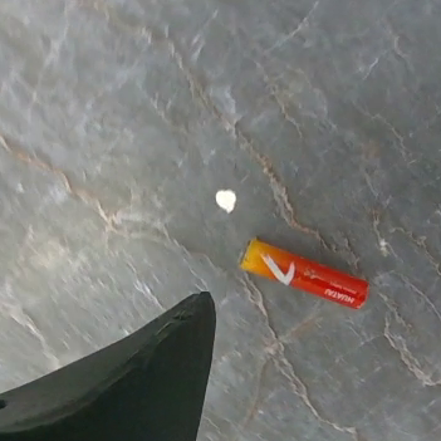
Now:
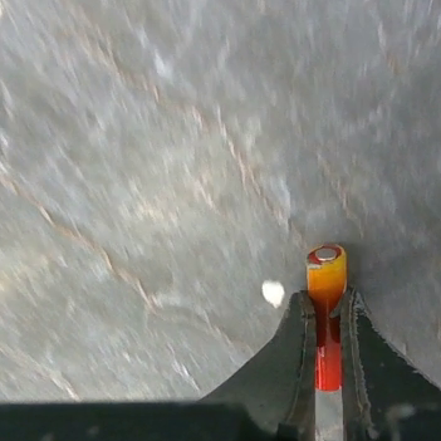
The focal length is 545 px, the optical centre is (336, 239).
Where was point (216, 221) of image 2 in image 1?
[169, 134]
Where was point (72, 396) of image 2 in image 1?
[33, 332]
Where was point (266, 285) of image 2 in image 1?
[219, 193]
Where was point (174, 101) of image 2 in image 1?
[124, 20]
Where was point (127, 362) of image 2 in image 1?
[89, 287]
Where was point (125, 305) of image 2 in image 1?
[85, 227]
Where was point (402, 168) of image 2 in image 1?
[329, 72]
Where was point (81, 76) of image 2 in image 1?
[33, 0]
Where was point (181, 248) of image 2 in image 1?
[137, 163]
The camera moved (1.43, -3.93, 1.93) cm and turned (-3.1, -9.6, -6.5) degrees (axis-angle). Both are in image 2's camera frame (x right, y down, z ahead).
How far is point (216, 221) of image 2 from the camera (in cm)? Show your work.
Same point in image 1: (169, 134)
Lens distortion: small
Corrected for the turn = (169, 134) rotated by (3.1, 9.6, 6.5) degrees = (277, 94)
Shift in y = 94 - 221 = -127 px
Pixels from centre = 94 - 239 = -145 px
Depth = (focal length * move down - pixels from centre * move ahead) / shift = (545 * (-3.93) - (-145) * 1.93) / (-127) = (-2141.85 - (-279.85)) / (-127) = -1862 / (-127) = 14.7 cm
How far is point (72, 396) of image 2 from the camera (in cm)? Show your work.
Same point in image 1: (33, 332)
Lens distortion: small
Corrected for the turn = (33, 332) rotated by (3.1, 9.6, 6.5) degrees = (138, 269)
Shift in y = 269 - 396 = -127 px
Pixels from centre = 269 - 239 = 30 px
Depth = (focal length * move down - pixels from centre * move ahead) / shift = (545 * (-3.93) - 30 * 1.93) / (-127) = (-2141.85 - 57.9) / (-127) = -2199.75 / (-127) = 17.3 cm
